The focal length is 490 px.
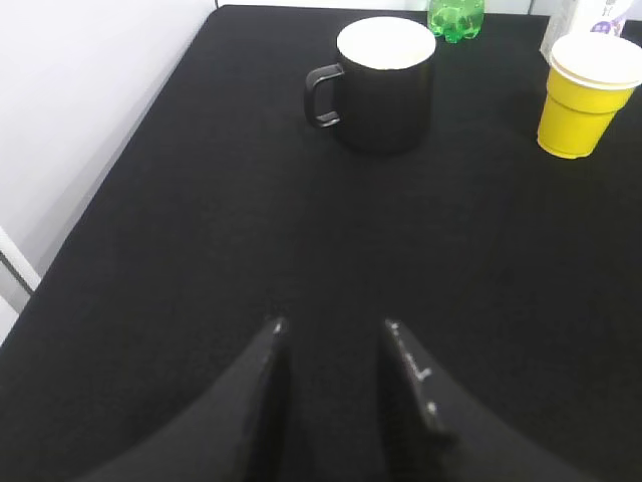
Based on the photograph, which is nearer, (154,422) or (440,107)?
(154,422)

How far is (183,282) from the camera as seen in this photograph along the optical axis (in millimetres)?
338

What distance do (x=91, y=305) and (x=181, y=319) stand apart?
0.06m

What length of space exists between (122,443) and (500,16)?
569 millimetres

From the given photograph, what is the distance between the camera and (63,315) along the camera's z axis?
324 millimetres

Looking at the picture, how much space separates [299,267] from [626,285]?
0.712 feet

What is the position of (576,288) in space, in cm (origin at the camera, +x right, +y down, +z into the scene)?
(16.8, 4.2, 32.7)

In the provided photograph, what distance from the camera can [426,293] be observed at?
12.88 inches

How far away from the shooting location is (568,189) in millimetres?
389

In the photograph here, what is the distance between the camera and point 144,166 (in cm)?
42.0

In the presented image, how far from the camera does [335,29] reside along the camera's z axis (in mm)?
571

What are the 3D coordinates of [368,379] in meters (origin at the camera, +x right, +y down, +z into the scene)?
(0.028, 0.090, 0.289)

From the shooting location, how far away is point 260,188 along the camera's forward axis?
1.304 ft

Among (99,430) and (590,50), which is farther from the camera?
(590,50)

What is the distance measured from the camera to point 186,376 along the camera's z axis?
0.964 ft

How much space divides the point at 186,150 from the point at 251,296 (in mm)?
169

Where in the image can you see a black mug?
(376, 70)

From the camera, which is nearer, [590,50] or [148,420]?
[148,420]
